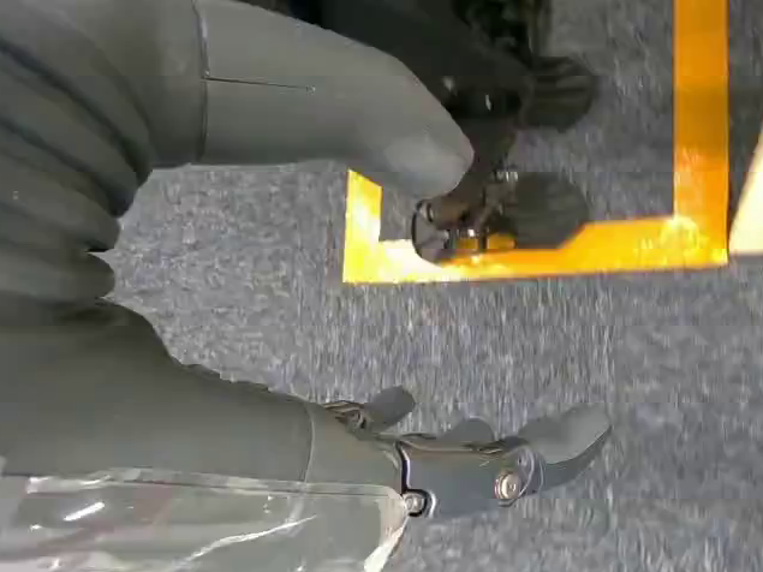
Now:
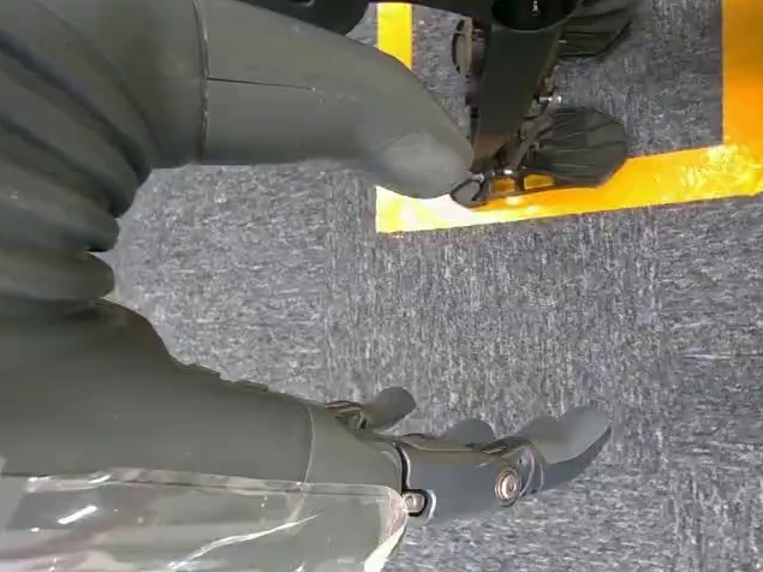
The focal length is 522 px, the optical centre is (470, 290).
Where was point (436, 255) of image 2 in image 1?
[400, 307]
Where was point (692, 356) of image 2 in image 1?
[643, 418]
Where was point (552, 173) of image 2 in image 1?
[514, 235]
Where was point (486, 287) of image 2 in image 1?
[447, 342]
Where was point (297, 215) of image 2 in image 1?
[265, 261]
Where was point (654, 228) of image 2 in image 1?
[609, 293]
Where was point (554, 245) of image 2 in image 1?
[514, 304]
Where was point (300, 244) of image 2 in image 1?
[266, 289]
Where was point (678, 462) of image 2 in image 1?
[627, 523]
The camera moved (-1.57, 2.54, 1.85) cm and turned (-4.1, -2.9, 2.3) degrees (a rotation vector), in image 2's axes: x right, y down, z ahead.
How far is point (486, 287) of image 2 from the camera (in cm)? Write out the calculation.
In image 1: (447, 342)
Lens distortion: small
Without the rotation = (447, 342) rotated by (4.1, 2.9, -2.3) degrees = (475, 305)
Disparity in y = 305 - 287 = 18 px
Pixels from centre = 305 - 290 = 15 px
Depth = (focal length * move down - pixels from centre * move ahead) / disparity = (522 * 2.54 - 15 * 1.85) / 18 = (1325.88 - 27.75) / 18 = 1298.13 / 18 = 72.1 cm
